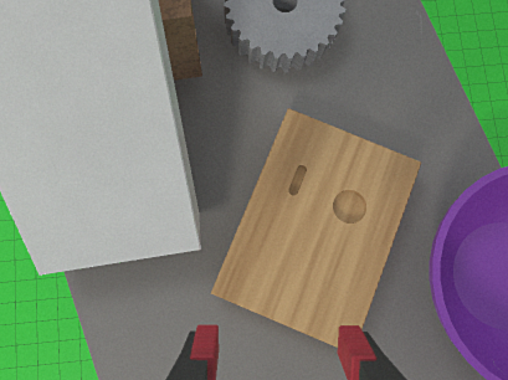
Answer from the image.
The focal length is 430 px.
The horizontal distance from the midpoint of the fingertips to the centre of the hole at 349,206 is 2 in.
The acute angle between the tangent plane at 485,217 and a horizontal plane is 36 deg.
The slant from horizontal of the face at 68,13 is 39 deg.
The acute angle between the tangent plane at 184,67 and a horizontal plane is 90 deg.
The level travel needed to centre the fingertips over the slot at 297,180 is 2 in.
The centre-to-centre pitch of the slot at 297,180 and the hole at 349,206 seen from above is 1 in.
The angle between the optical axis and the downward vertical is 9 deg.
